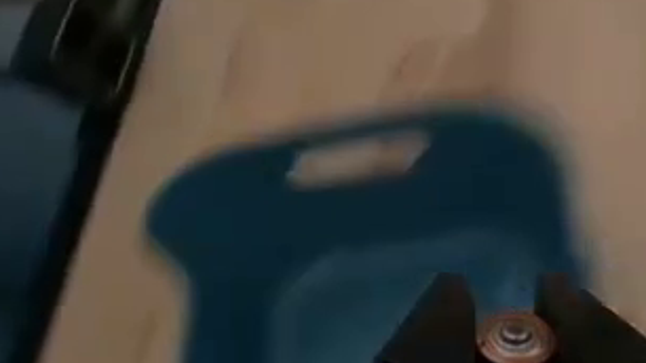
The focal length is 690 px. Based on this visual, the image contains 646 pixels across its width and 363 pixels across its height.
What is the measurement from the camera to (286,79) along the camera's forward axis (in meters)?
0.35

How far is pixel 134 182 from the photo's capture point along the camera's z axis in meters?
0.36

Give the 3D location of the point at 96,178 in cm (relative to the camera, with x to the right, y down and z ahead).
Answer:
(-11.4, -0.2, 37.0)

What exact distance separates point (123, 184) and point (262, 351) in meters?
0.13

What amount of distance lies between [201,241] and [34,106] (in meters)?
0.20

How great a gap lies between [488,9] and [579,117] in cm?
7.5

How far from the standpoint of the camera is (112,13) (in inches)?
15.09

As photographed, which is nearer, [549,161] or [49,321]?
[549,161]

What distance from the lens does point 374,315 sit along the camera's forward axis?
275 millimetres

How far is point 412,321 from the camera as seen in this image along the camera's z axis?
86 millimetres

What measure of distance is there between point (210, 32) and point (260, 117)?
0.235 feet

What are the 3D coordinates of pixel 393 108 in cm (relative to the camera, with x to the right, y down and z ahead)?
(3.3, -3.4, 31.7)

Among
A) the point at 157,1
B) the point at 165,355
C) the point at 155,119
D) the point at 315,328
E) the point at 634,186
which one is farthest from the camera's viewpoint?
the point at 157,1

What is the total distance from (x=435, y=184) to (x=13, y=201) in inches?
9.48

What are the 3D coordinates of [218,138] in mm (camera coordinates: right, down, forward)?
(-50, -21, 351)

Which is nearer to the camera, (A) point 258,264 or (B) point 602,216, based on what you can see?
(B) point 602,216

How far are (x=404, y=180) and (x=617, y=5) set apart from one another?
0.13m

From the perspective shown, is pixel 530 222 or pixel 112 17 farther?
pixel 112 17

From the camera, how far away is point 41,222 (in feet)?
1.23

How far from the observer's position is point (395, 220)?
0.28 meters

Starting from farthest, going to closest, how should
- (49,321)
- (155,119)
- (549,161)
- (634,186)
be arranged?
1. (155,119)
2. (49,321)
3. (634,186)
4. (549,161)

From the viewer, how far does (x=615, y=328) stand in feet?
0.26

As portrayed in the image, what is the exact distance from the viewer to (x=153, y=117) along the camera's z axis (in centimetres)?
37.5
